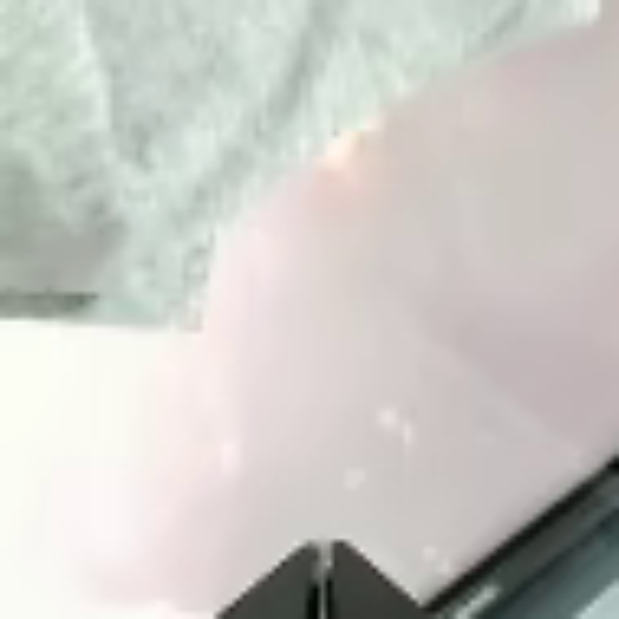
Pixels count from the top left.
Operator: Okay, the surface at [335, 322] versus the surface at [192, 237]: which one's closer to the camera? Answer in a sentence.
Robot: I'd say the surface at [192, 237].
Operator: Okay, the surface at [537, 68] versus the surface at [244, 185]: which one's closer to the camera? Answer in a sentence.
Robot: I'd say the surface at [244, 185].
Operator: Okay, the surface at [211, 166] versus the surface at [472, 518]: which one's closer to the camera? Answer in a sentence.
Robot: I'd say the surface at [211, 166].
Operator: What is the Euclidean distance between the surface at [537, 68] and the surface at [211, 166]? Answer in a sentence.
Robot: My estimate is 168mm.
Operator: Please report the distance between the lens and the surface at [224, 485]. Tell me briefly.
Robot: 464mm, roughly.
